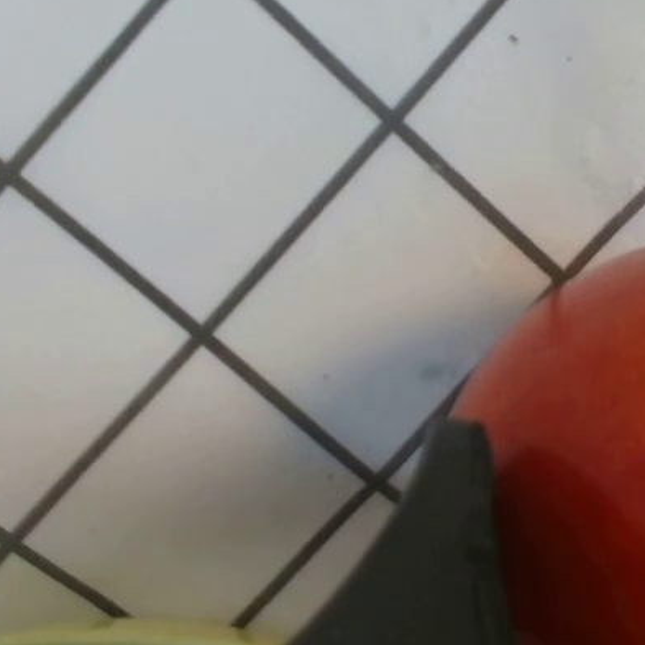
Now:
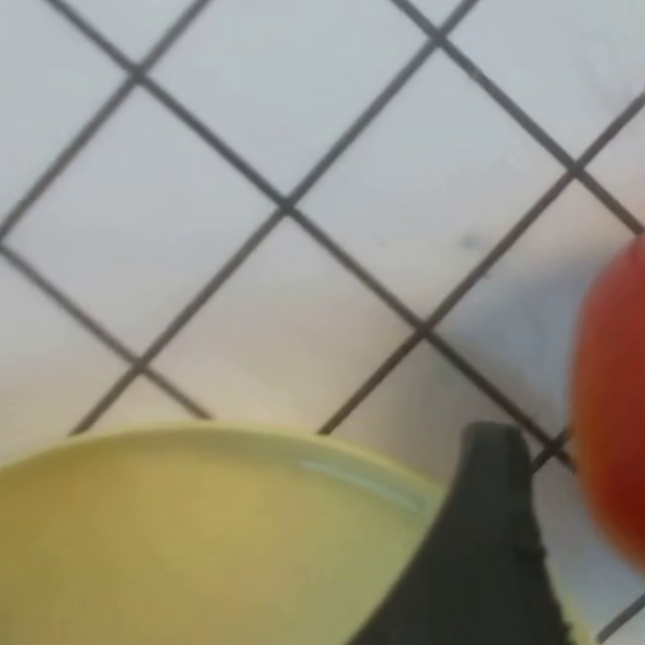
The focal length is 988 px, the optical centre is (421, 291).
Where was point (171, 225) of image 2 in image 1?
[49, 362]
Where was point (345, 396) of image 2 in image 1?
[282, 566]
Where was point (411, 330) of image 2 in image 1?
[360, 484]
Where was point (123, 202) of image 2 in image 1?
out of view
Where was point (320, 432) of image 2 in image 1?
[252, 613]
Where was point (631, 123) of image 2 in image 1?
[631, 223]
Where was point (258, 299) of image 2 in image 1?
[167, 451]
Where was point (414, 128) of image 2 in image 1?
[362, 233]
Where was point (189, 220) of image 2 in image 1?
[73, 355]
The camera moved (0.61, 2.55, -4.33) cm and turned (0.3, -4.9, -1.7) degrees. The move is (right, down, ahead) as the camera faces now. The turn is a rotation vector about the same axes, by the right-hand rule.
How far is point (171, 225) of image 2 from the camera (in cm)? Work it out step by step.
Same point in image 1: (49, 362)
Lens distortion: small
Without the rotation = (49, 362) rotated by (-0.3, 4.9, 1.7) degrees = (141, 356)
Parallax in y = 356 - 225 = 131 px
Pixels from centre = 356 - 291 = 65 px
Depth = (focal length × move down - pixels from centre × move ahead) / parallax = (988 × 2.55 - 65 × (-4.33)) / 131 = (2519.4 - (-281.45)) / 131 = 2800.85 / 131 = 21.4 cm
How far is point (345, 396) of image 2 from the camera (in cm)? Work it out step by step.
Same point in image 1: (282, 566)
Lens distortion: small
Without the rotation = (282, 566) rotated by (-0.3, 4.9, 1.7) degrees = (359, 566)
Parallax in y = 566 - 396 = 170 px
Pixels from centre = 566 - 291 = 275 px
Depth = (focal length × move down - pixels from centre × move ahead) / parallax = (988 × 2.55 - 275 × (-4.33)) / 170 = (2519.4 - (-1190.75)) / 170 = 3710.15 / 170 = 21.8 cm
